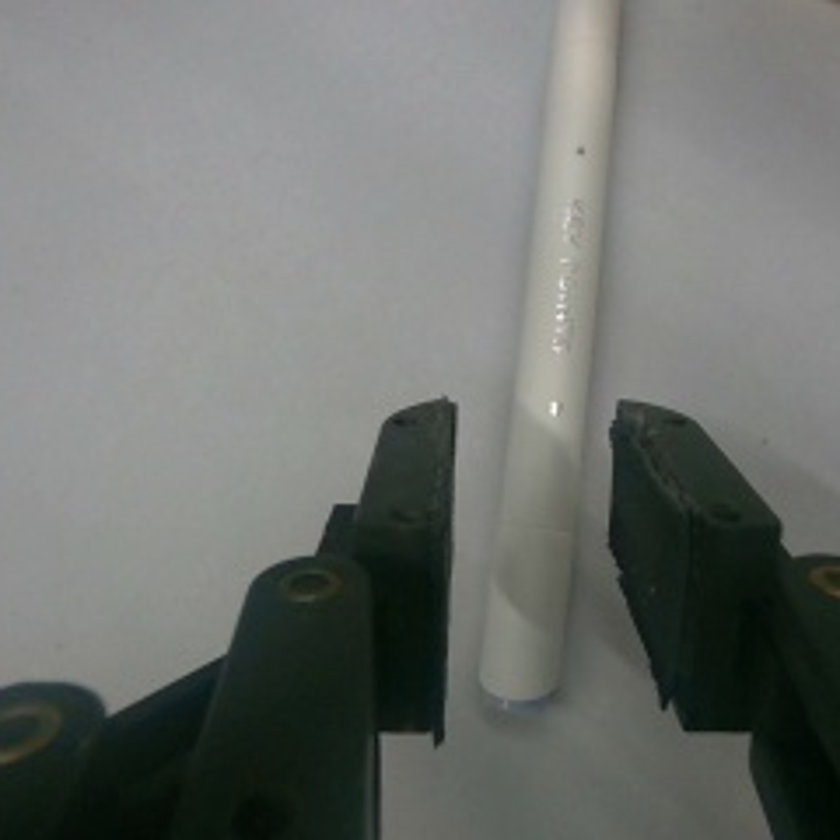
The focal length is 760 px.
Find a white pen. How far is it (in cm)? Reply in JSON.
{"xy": [554, 334], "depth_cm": 13.6}
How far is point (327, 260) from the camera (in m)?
0.151
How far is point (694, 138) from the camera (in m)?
0.141
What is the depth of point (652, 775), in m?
0.120
